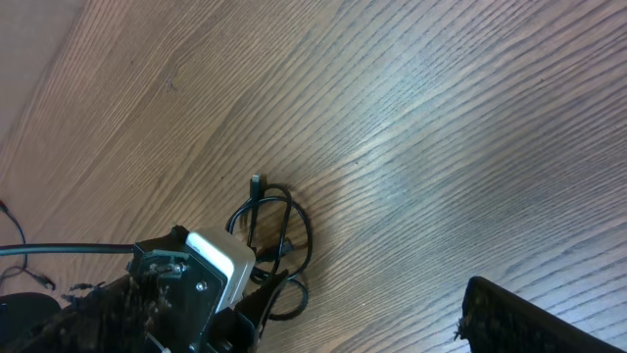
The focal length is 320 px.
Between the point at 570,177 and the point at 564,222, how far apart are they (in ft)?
0.119

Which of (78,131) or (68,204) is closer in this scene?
(78,131)

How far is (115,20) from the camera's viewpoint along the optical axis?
1.343ft

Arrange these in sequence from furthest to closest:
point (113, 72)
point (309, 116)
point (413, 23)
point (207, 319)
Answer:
point (113, 72) → point (309, 116) → point (413, 23) → point (207, 319)

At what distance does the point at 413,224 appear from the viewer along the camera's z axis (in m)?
0.301

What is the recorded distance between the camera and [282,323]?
0.379m

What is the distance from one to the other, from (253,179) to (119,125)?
0.765 ft

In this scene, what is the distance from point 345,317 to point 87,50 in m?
0.487

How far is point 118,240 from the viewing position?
18.67 inches

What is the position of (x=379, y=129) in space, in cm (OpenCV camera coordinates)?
(6.5, -4.2, 30.0)

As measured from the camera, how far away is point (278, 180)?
1.153 ft

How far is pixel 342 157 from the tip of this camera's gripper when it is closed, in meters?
0.232

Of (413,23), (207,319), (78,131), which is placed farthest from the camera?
(78,131)

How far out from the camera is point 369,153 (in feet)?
1.009

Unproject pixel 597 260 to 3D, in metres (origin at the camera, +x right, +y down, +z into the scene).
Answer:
(0.227, 0.068, 0.250)

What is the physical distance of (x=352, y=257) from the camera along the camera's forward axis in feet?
1.086

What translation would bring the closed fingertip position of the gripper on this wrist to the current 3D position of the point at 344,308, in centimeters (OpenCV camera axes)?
(3.7, 11.0, 24.9)

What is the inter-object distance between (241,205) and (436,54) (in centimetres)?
25.7

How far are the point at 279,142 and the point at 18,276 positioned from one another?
633mm

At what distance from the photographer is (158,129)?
0.409m

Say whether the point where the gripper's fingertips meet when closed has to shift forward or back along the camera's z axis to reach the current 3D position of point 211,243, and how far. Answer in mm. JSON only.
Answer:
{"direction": "forward", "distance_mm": 106}

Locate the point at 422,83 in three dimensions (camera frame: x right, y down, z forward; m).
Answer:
(0.099, -0.080, 0.280)

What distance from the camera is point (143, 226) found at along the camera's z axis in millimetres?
447

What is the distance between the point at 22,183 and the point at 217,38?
478 millimetres

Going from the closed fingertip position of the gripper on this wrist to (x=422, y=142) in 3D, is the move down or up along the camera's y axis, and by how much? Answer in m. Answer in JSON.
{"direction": "up", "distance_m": 0.064}

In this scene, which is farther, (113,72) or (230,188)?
(113,72)
